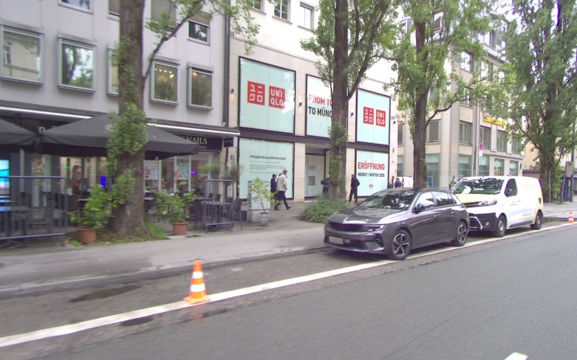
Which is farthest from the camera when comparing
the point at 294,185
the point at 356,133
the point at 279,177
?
the point at 356,133

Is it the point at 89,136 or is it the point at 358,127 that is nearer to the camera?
the point at 89,136

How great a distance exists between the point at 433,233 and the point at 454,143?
28.2 meters

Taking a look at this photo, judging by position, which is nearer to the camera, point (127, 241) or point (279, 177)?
point (127, 241)

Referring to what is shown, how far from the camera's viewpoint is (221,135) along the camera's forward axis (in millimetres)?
18047

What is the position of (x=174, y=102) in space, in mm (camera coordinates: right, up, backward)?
(-5170, 3400, -16775)

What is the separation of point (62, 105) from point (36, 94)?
2.86 feet

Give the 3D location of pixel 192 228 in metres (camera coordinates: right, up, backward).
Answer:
(-2.78, -1.34, -10.62)

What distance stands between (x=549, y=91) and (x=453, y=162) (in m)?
8.98

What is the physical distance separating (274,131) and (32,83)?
1103 centimetres

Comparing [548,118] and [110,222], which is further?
[548,118]

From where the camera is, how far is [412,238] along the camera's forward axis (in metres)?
7.31

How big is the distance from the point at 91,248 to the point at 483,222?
10.1 m

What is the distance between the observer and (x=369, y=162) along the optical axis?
2558 centimetres

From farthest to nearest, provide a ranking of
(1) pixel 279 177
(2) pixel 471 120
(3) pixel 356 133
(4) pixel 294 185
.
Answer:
(2) pixel 471 120 > (3) pixel 356 133 > (4) pixel 294 185 > (1) pixel 279 177

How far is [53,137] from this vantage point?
28.9 feet

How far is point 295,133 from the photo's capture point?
2142 cm

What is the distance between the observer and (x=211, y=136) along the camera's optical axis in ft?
58.4

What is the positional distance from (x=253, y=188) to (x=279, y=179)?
5.82 m

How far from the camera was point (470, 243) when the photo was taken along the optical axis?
30.2 ft

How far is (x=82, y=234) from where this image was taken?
27.2ft

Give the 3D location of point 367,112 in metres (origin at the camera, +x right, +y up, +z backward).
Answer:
(5.62, 4.60, -25.44)

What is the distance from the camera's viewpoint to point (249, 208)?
12476 millimetres
